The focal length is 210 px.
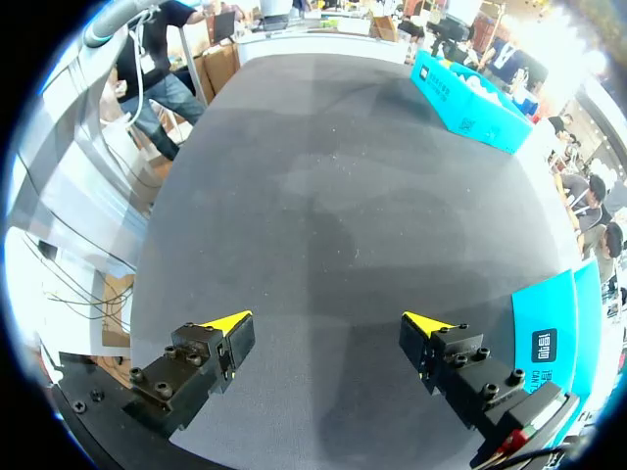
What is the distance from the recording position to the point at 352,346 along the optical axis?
22.1cm

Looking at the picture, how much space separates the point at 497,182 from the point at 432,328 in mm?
487

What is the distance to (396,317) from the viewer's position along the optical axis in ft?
0.775

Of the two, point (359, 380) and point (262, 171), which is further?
point (262, 171)

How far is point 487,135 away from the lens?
0.387 metres

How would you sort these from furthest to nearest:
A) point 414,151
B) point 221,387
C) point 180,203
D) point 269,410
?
1. point 414,151
2. point 180,203
3. point 269,410
4. point 221,387

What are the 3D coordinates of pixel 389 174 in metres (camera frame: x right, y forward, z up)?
(0.105, 0.326, 0.112)

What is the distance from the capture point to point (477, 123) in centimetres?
36.1

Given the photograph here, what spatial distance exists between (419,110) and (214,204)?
1.791 ft

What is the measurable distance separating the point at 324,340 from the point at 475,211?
0.341m

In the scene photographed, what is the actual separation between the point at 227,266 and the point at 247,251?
35 mm

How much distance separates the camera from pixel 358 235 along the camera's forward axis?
0.912ft

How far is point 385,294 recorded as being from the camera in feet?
0.812

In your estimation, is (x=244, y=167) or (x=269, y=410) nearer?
(x=269, y=410)

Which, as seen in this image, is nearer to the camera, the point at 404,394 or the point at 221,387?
the point at 221,387

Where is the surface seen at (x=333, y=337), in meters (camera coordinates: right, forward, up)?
(0.007, 0.224, -0.114)

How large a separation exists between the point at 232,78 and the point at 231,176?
0.520 m

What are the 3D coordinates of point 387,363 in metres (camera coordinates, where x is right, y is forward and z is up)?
(0.073, 0.213, -0.151)

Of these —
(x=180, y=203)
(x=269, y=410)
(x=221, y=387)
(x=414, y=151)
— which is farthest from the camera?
(x=414, y=151)

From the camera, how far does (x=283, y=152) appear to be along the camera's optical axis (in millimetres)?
335

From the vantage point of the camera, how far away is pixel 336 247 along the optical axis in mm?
269

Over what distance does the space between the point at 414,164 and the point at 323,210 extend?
20.3 cm

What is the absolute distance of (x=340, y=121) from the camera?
380mm
